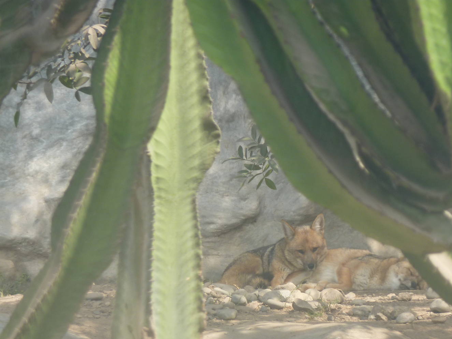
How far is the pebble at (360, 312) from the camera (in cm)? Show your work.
Edge pixels: (351, 311), (371, 311)
Physical size ≈ 6.5 cm
Size in the image = 371 − 351 = 20 px
Focal length ≈ 4680 px
Distance from the camera = focal length × physical size / size in the image = 4680 × 6.5 / 20 = 1521.0 cm
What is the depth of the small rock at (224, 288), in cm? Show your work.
Edge pixels: (212, 283), (233, 292)
Physical size ≈ 7.4 cm
Size in the image = √((233 − 212)² + (292 − 283)²) = 23 px
Distance from the camera = focal length × physical size / size in the image = 4680 × 7.4 / 23 = 1505.7 cm
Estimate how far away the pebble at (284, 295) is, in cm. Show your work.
Edge pixels: (274, 290), (289, 290)
Physical size ≈ 4.9 cm
Size in the image = 289 − 274 = 15 px
Distance from the camera = focal length × physical size / size in the image = 4680 × 4.9 / 15 = 1528.8 cm
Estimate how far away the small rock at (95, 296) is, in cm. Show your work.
Edge pixels: (85, 296), (104, 296)
Physical size ≈ 6.1 cm
Size in the image = 104 − 85 = 19 px
Distance from the camera = focal length × physical size / size in the image = 4680 × 6.1 / 19 = 1502.5 cm
